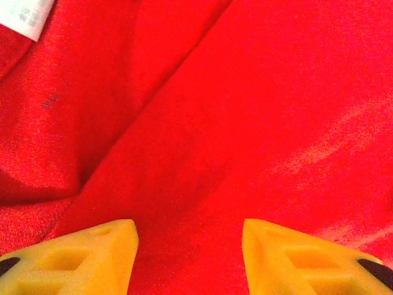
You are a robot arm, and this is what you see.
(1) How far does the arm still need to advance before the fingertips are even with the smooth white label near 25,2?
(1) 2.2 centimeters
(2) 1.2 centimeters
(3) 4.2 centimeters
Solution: 2
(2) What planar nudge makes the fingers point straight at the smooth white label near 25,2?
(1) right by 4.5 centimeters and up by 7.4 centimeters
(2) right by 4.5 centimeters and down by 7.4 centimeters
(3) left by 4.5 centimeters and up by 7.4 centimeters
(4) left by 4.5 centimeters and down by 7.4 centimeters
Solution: 3
